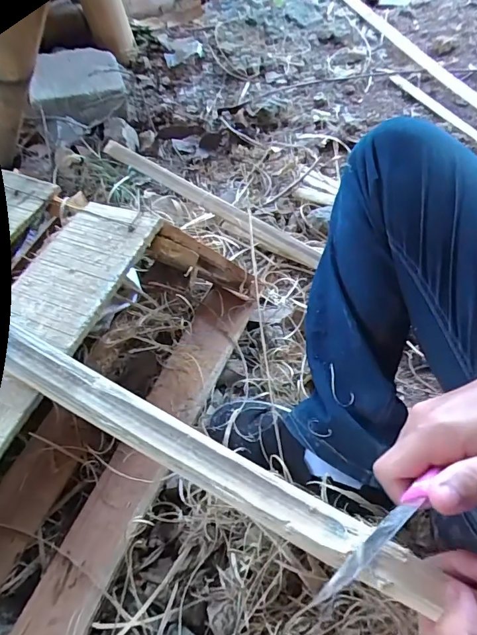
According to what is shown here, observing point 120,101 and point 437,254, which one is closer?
point 437,254

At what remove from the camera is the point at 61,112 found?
89.1 centimetres

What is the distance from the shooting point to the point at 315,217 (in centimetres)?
77.1

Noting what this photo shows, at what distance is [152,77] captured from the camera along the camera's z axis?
1.10 meters

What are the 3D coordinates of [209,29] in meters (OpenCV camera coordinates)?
(-0.080, -0.787, 1.134)

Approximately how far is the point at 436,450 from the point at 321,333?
0.30 m

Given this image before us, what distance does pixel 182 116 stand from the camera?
98.4 centimetres

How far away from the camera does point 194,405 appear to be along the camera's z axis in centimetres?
58.0

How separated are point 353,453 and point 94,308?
328mm

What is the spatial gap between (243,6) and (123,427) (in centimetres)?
139.2

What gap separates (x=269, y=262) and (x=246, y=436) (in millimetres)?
340

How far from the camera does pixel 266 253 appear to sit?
767 mm

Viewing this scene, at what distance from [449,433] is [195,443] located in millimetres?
140

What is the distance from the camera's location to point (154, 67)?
1.12 m

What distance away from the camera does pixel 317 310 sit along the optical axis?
533 mm

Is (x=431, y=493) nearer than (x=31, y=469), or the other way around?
(x=431, y=493)

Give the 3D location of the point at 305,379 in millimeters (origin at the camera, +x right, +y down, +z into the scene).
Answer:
(100, 93, 625)

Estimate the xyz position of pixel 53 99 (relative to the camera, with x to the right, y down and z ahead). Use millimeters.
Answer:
(-386, -457, 870)

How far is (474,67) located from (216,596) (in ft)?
3.98

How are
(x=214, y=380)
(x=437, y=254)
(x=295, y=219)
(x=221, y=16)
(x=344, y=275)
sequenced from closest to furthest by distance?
(x=437, y=254) → (x=344, y=275) → (x=214, y=380) → (x=295, y=219) → (x=221, y=16)

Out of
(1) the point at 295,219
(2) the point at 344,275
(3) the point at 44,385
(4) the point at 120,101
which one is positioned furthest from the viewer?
(4) the point at 120,101

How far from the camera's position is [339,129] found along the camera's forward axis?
91.0cm

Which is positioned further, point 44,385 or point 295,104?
point 295,104
